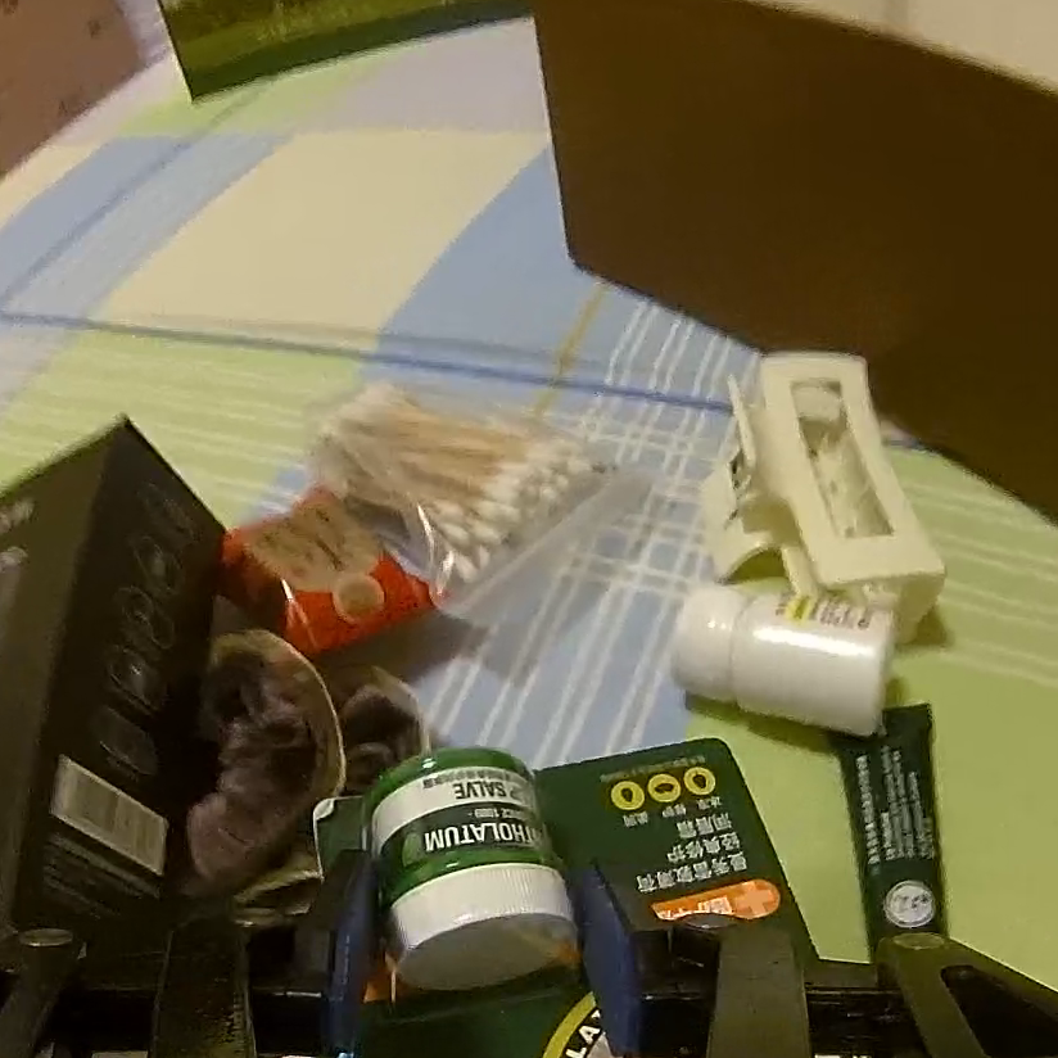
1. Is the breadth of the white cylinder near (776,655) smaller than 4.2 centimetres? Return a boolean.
True
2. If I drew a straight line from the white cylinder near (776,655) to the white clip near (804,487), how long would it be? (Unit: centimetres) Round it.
About 5 centimetres.
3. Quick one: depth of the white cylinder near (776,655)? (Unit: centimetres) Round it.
About 20 centimetres.
